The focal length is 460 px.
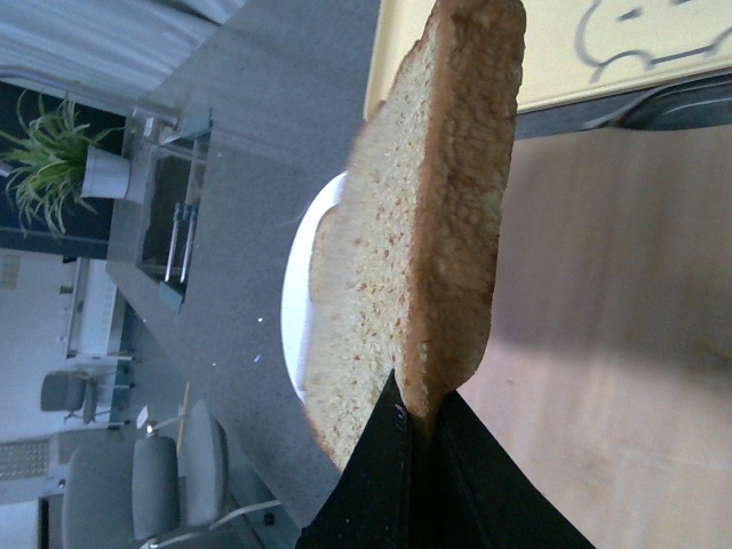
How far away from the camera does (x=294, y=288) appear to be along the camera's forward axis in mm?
410

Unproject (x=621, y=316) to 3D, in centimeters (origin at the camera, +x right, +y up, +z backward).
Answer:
(10.8, -1.5, -19.2)

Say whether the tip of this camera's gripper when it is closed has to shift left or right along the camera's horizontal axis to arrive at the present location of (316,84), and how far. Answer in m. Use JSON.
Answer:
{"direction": "left", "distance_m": 0.063}

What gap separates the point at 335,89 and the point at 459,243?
41.6cm

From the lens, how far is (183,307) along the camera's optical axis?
2.854ft

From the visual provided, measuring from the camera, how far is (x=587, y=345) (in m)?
0.203

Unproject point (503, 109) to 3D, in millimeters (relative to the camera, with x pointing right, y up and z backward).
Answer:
(26, 32, -84)

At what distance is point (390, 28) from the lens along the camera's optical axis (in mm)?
376

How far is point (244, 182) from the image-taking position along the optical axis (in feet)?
2.170

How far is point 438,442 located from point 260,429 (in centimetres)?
48.0

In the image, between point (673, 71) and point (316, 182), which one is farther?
point (316, 182)

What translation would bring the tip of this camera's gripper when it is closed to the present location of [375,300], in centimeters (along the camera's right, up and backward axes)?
(-0.5, 1.7, -2.6)

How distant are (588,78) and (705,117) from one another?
0.204 feet

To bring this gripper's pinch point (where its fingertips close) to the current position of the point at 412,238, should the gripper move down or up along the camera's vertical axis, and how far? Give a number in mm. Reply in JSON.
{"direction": "up", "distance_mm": 30}

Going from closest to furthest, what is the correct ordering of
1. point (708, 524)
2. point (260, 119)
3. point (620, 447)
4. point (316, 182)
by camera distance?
1. point (708, 524)
2. point (620, 447)
3. point (316, 182)
4. point (260, 119)

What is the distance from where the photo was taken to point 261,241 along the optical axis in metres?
0.579

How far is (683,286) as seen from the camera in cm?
17.4

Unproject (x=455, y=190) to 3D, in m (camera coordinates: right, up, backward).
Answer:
(0.016, 0.016, -0.082)

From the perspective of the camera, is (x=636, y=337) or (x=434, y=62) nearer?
(x=434, y=62)

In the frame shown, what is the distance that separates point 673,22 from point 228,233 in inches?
24.00

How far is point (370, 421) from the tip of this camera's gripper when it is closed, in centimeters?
2.1

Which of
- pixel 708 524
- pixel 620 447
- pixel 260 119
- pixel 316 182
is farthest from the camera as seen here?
pixel 260 119

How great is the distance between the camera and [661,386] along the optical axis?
17.6 centimetres

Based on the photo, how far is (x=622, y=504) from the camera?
0.184 metres

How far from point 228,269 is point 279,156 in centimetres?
20.5

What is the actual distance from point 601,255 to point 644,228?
21 mm

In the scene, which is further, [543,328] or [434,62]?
[543,328]
